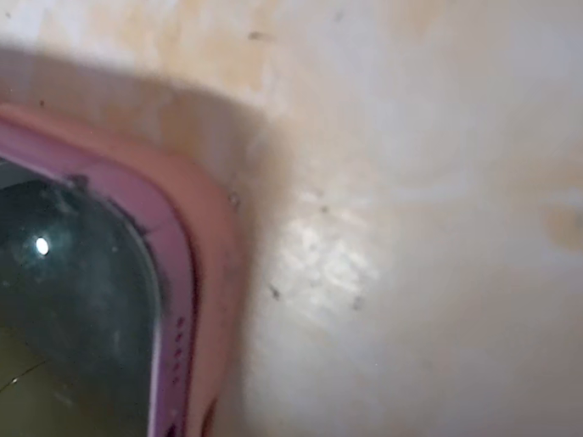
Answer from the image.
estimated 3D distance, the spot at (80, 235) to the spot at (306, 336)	34 millimetres
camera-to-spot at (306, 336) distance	81 millimetres
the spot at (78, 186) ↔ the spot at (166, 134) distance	15 millimetres
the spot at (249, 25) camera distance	71 millimetres
